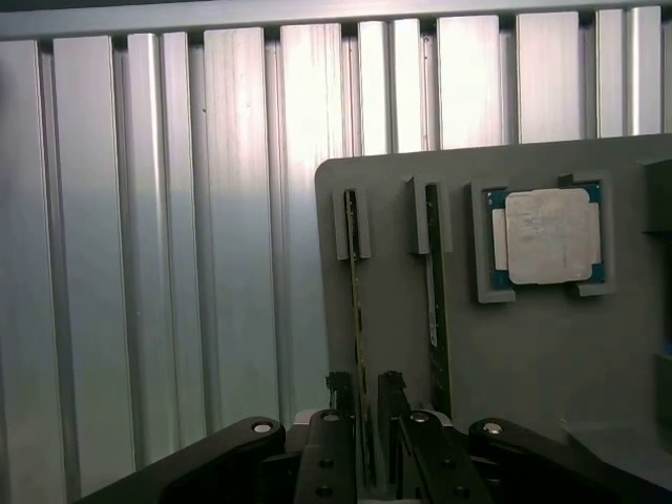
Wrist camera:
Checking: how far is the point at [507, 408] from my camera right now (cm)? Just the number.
20.5

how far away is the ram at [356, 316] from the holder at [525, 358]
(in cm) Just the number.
8.9

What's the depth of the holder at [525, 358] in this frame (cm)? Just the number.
20.4

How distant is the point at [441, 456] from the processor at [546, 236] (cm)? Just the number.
13.8

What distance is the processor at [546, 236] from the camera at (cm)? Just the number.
18.8

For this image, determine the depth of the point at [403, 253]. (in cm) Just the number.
20.4

